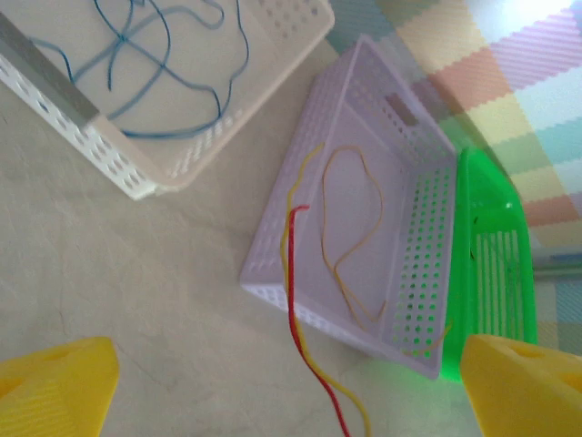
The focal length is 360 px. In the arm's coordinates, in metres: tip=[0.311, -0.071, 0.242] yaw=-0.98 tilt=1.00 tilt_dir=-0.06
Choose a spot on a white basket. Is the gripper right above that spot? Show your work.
White basket: pixel (284, 29)
Spot straight below the gripper: (71, 335)
Offset right in the image ≈ 0.162 m
Offset up in the image ≈ 0.336 m
Image right, in the arm's axes = (cos(yaw), sin(yaw)) = (cos(-0.98), sin(-0.98)) = (0.557, -0.830)
Image up, in the arm's axes = (-sin(yaw), cos(yaw)) = (0.830, 0.557)
Move = offset right × image right + offset up × image up = 0.162 × (0.557, -0.830) + 0.336 × (0.830, 0.557) = (0.369, 0.053) m
New position = tip + move = (0.311, -0.071) + (0.369, 0.053) = (0.680, -0.018) m
Distance to move = √(0.369² + 0.053²) = 0.373 m
Lined up (within 0.02 m)? 0.373 ≥ 0.02, so no
